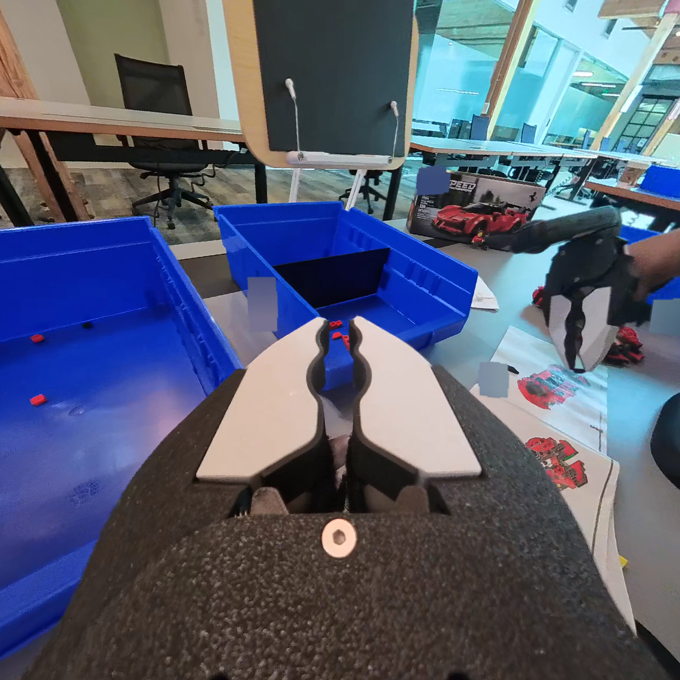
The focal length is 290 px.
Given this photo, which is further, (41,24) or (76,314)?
(41,24)

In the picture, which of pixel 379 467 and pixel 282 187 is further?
pixel 282 187

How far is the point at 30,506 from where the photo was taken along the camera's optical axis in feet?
0.601

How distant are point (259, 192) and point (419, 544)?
2.213m

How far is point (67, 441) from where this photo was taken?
217 millimetres

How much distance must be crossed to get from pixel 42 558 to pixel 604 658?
0.257m

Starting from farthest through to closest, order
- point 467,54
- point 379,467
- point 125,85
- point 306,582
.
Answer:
1. point 467,54
2. point 125,85
3. point 379,467
4. point 306,582

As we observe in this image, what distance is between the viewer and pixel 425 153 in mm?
2322

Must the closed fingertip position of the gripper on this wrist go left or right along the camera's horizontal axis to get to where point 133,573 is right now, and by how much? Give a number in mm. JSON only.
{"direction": "left", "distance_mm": 35}

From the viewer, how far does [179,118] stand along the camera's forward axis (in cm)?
157.3

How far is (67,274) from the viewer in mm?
285

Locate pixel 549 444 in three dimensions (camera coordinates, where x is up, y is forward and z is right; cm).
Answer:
(-9.2, 25.1, 18.4)

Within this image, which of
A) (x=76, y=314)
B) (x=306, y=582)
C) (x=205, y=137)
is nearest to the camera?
(x=306, y=582)

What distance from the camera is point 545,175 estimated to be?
13.671ft

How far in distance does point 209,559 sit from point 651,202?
6.743 ft

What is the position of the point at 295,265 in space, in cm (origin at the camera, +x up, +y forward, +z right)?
(8.8, 33.8, -5.3)

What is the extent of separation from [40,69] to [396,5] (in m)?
4.764

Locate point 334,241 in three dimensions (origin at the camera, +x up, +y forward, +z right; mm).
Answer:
(177, 512, -10)

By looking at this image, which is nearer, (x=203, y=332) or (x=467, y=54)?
(x=203, y=332)

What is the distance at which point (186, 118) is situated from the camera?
161.7 centimetres

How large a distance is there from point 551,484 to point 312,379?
6.5cm

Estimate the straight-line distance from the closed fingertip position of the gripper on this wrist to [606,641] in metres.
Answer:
0.122

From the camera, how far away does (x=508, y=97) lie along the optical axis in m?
4.469

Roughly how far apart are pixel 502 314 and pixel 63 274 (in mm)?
566

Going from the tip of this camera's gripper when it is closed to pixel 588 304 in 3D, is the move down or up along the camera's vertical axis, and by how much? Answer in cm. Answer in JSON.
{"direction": "up", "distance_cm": 3.1}

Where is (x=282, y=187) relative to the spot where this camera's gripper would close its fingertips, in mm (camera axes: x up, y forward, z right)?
(1979, 3575, -745)

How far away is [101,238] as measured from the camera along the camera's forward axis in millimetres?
286
